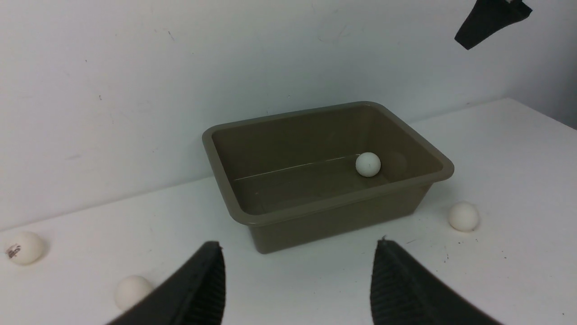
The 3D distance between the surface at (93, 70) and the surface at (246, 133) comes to 23 cm.
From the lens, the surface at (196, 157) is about 64 cm away.
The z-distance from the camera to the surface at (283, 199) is 62 cm.
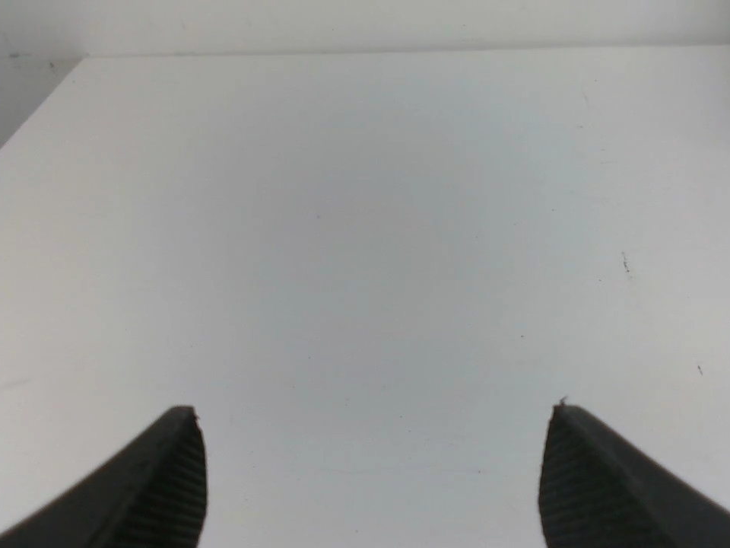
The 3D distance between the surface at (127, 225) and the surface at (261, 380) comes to 15 cm.
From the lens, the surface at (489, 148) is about 44 cm away.
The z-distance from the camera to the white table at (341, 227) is 39 cm.
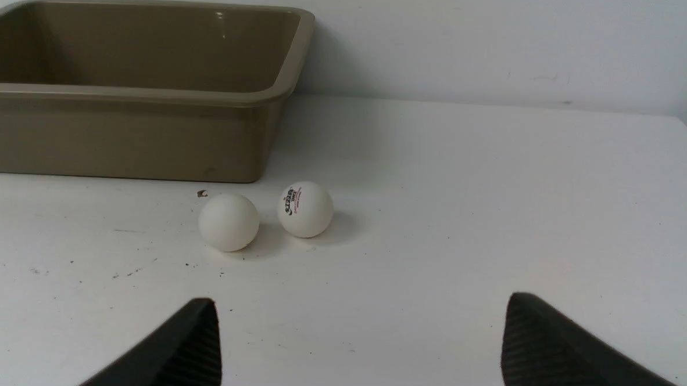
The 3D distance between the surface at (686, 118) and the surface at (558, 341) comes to 60 cm.
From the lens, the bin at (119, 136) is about 39 cm away.
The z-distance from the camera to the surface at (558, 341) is 9 cm.
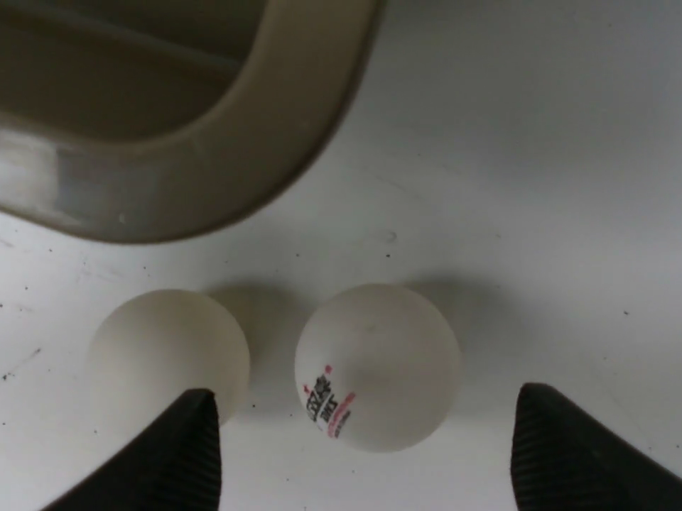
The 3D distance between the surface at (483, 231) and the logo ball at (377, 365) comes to 5 cm.
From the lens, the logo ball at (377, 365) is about 14 cm away.
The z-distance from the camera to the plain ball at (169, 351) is 15 cm.
